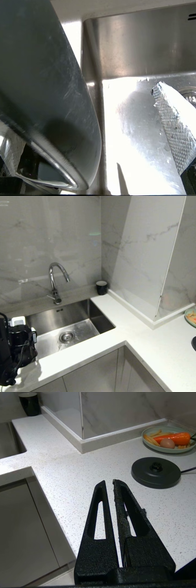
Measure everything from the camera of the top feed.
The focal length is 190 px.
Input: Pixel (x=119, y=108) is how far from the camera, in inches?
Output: The camera is 20 inches from pixel (x=119, y=108).
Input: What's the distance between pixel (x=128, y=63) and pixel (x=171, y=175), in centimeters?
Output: That's roughly 28 centimeters.
